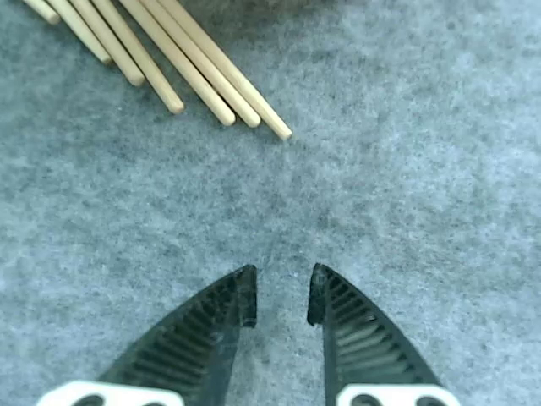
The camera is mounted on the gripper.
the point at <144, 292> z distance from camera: 0.134 meters
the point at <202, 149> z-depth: 0.143 meters
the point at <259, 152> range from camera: 0.144 meters
